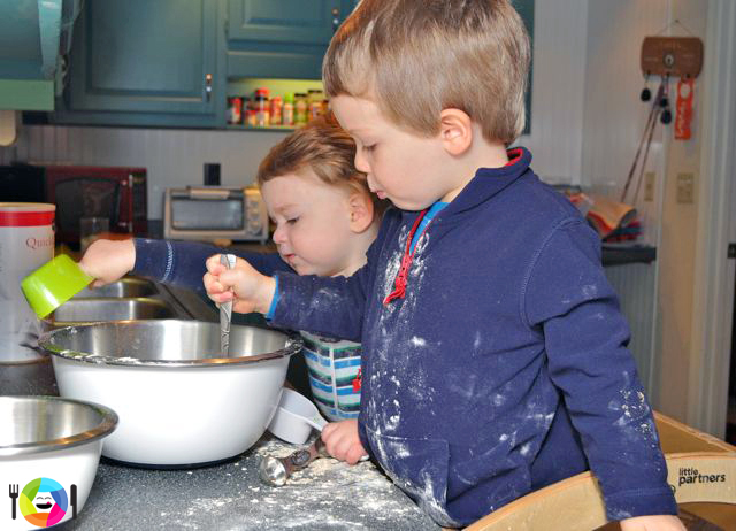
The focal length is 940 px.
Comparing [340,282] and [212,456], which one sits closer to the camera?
[212,456]

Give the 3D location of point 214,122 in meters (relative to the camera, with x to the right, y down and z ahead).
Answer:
(-0.65, -0.60, 3.95)

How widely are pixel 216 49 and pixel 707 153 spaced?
1.99m

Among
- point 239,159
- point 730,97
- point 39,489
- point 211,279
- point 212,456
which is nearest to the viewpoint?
point 39,489

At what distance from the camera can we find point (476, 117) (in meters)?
0.98

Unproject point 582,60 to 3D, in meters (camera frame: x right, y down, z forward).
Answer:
(1.05, -1.01, 4.59)

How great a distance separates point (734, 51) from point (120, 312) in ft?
8.38

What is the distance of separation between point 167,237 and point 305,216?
2.45 metres

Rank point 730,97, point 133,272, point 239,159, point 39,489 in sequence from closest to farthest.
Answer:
point 39,489 → point 133,272 → point 730,97 → point 239,159

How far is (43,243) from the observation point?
1302mm

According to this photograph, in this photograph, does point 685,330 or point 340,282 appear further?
point 685,330

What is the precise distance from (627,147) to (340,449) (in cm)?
340

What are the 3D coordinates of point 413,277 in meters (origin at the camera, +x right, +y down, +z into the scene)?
(0.05, 0.01, 1.01)

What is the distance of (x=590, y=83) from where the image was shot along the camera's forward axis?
452 cm

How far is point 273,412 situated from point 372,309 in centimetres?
20

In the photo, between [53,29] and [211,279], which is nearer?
[211,279]

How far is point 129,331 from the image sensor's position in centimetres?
105

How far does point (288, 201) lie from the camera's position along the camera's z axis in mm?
1411

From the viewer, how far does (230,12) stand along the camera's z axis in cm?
387

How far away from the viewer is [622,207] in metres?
3.87

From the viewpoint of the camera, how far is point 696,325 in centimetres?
354

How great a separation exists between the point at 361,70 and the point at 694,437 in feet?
1.87

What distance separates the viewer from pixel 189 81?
153 inches
